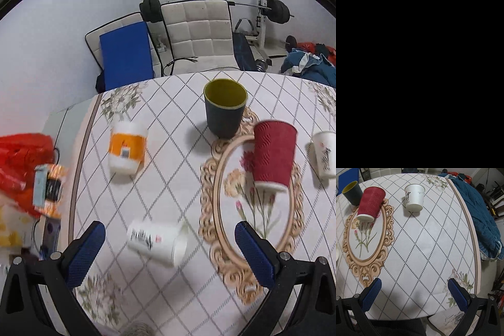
The camera sees the red ribbed cup at <370, 203> at a depth of 166 mm.
The actual distance between the white printed cup at <414, 197> and the surface at <469, 239> is close to 253 mm.
From the lens, the surface at <469, 239> is about 276 mm away.
